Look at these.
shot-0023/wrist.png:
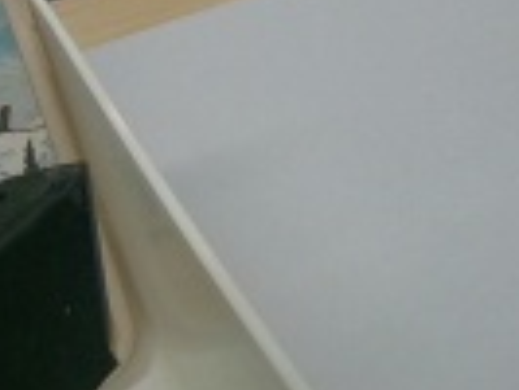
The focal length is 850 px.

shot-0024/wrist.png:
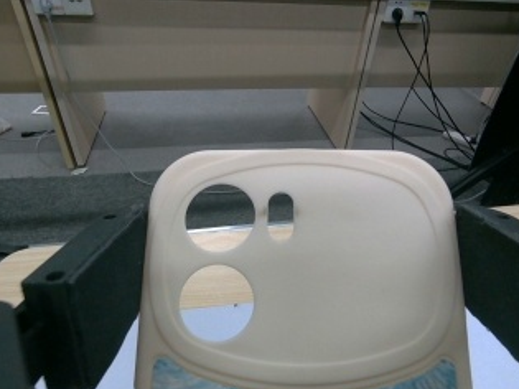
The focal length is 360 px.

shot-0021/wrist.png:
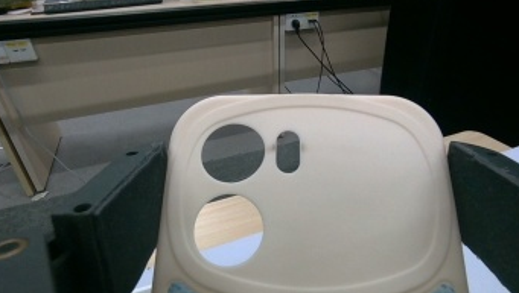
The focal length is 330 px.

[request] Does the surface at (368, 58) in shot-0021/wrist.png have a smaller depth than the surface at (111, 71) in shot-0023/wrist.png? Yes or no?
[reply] no
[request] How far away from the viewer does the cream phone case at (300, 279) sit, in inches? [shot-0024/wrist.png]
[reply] 3
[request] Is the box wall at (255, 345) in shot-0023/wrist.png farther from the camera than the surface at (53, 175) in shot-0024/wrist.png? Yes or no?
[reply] no
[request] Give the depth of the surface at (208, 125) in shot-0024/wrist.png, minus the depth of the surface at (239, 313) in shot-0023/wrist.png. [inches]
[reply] 67
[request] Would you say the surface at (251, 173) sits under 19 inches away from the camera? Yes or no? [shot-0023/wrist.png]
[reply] yes
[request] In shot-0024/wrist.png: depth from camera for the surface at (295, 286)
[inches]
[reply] 3
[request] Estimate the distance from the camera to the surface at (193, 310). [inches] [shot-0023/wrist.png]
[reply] 8
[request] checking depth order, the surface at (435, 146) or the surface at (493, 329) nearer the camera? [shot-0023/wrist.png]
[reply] surface at (493, 329)
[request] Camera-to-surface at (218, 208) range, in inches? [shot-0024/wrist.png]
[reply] 54
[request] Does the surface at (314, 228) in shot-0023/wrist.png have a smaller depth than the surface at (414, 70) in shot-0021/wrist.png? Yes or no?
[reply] yes
